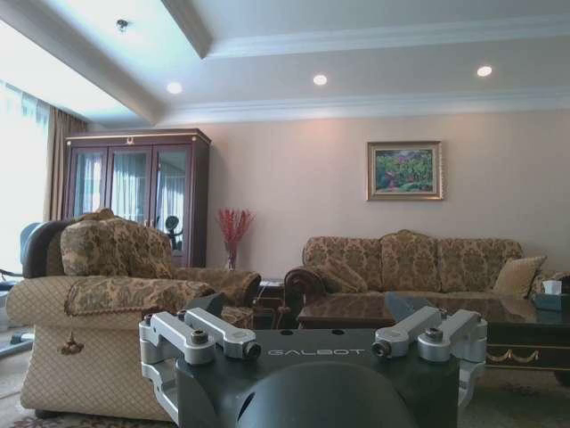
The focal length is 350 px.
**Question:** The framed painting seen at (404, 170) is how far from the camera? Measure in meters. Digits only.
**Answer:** 3.70

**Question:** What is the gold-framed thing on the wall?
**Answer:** A colourful painting

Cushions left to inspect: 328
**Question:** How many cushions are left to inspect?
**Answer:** There are 328 cushions left to inspect.

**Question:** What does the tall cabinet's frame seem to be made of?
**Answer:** Dark reddish wood

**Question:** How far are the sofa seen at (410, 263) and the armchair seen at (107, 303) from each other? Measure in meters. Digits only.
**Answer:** 2.67

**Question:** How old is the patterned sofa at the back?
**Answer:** Can't tell from a photo

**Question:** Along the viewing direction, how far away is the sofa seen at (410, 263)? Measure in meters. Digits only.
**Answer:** 3.31

